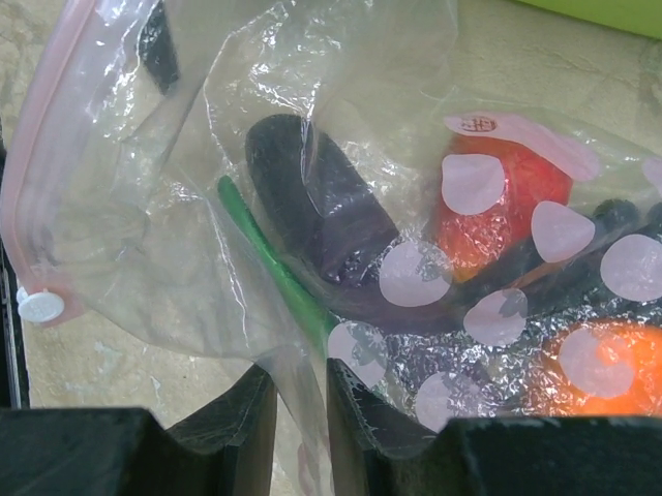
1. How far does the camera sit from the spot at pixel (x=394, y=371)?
162 mm.
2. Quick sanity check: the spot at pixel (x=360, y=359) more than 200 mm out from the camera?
No.
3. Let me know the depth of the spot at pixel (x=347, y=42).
236 mm.
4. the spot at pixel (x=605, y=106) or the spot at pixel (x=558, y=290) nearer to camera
The spot at pixel (x=558, y=290).
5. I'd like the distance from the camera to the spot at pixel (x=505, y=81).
244 mm.
